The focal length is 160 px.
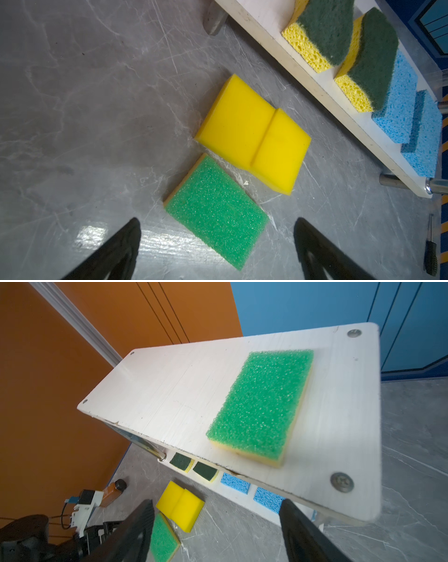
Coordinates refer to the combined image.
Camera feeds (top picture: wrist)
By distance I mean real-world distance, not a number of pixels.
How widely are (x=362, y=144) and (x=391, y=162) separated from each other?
0.088 m

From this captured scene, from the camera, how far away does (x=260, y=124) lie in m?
0.201

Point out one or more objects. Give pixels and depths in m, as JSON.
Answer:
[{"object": "shelf", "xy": [265, 15], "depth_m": 0.160}, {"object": "green sponge", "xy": [216, 214], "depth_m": 0.177}]

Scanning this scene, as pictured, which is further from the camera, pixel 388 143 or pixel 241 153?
pixel 388 143

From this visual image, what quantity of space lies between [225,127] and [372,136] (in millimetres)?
218

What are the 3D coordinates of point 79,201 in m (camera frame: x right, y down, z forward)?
(-0.133, 0.053, 0.143)

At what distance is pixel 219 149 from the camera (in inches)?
6.99

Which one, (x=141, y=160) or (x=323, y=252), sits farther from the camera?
(x=141, y=160)

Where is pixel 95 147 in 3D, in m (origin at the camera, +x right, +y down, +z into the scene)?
(-0.124, 0.007, 0.149)

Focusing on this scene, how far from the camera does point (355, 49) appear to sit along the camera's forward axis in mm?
202

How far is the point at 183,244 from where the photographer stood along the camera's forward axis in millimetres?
182

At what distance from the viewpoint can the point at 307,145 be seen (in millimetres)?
230

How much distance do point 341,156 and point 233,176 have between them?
0.231m

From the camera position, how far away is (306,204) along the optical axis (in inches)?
10.50

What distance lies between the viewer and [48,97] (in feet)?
0.444

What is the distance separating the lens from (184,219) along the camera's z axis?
0.532 feet

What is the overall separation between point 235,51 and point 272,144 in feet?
0.424

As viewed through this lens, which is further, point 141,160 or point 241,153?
point 241,153
